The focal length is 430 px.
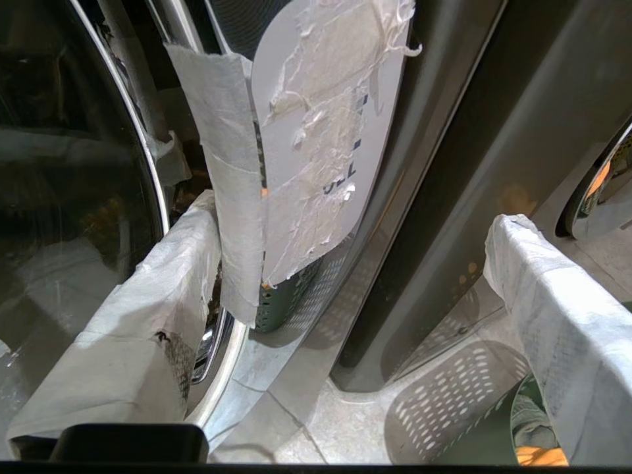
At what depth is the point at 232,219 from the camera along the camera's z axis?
10.8 cm

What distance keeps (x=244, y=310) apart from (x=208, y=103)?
7.7cm

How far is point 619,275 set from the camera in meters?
0.86

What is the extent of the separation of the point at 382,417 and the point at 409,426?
4.1 cm

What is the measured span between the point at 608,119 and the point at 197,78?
0.793 feet

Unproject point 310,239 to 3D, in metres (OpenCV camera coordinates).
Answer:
(-0.002, 0.001, 0.138)

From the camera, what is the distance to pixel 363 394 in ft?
2.13

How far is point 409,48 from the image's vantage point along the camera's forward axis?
0.373ft

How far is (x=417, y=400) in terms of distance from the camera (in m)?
0.65

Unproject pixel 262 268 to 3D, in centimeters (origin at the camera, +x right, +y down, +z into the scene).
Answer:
(-1.6, 0.9, 12.6)

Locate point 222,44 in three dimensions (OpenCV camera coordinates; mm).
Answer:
(-15, -32, 71)

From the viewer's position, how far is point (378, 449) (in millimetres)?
605

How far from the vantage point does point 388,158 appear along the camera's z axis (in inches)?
6.24

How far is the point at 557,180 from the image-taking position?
0.28 meters

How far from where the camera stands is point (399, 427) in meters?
0.62

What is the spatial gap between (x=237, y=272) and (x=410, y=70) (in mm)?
79
